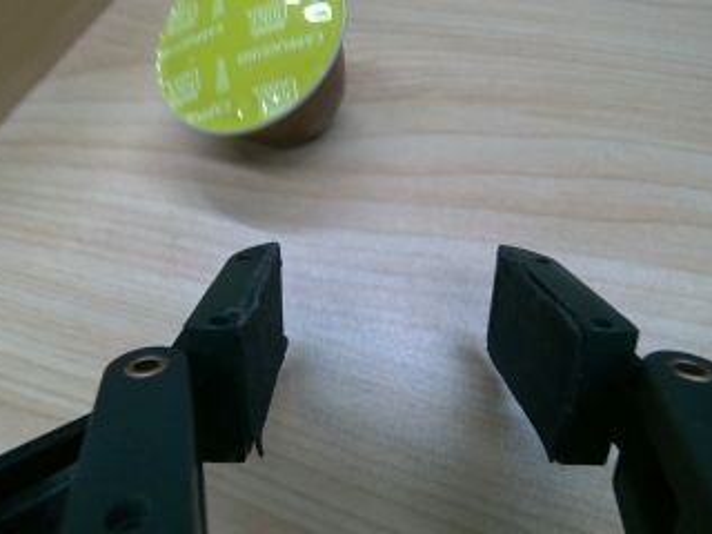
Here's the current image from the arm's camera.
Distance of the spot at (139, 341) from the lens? 5 in
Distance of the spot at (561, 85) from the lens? 6 in
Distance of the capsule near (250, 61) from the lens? 5 in
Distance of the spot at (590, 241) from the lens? 5 in
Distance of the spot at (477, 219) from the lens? 5 in
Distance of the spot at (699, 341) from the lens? 4 in
